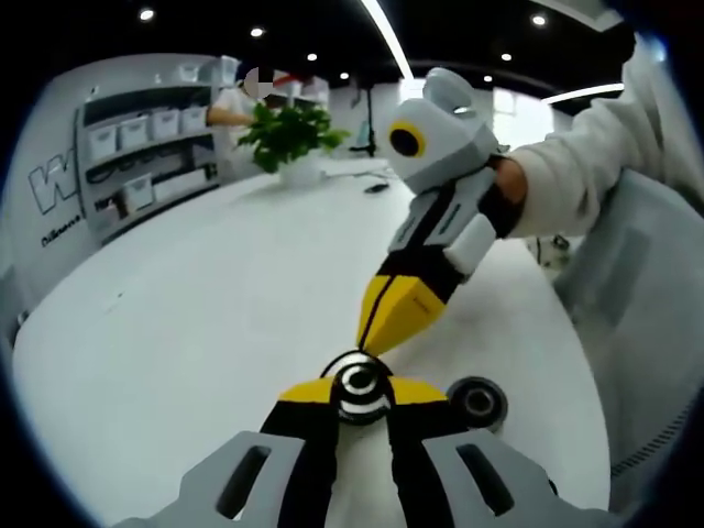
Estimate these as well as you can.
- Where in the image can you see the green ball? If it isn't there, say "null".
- null
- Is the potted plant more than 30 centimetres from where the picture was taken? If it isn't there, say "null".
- Yep
